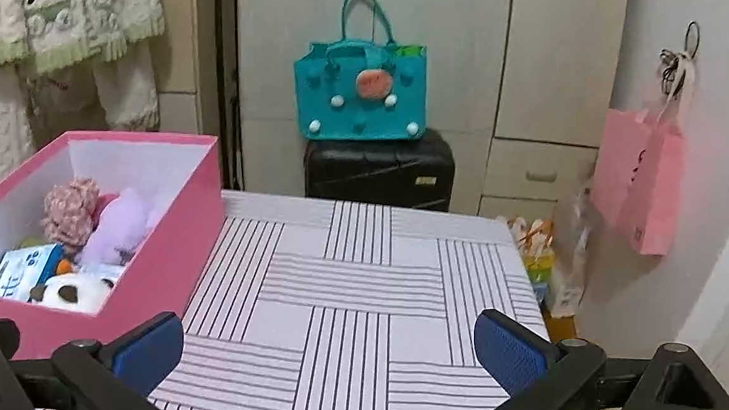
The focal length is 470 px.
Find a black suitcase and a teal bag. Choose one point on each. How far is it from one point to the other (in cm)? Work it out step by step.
Black suitcase: pixel (378, 167), depth ≈ 105.3 cm
Teal bag: pixel (359, 95), depth ≈ 102.3 cm
Gap across the image ≈ 16.4 cm
Depth gap = 105.3 - 102.3 = 3.0 cm
Total distance = sqrt(gap across the image^2 + depth gap^2) = sqrt(16.4^2 + 3.0^2) = 16.7 cm
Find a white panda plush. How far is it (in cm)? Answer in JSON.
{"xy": [73, 291], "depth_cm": 32.4}
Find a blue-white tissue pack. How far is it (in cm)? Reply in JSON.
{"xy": [19, 271], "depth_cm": 36.3}
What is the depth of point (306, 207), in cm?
58.5
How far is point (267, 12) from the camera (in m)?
1.103
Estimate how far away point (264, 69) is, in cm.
117.9
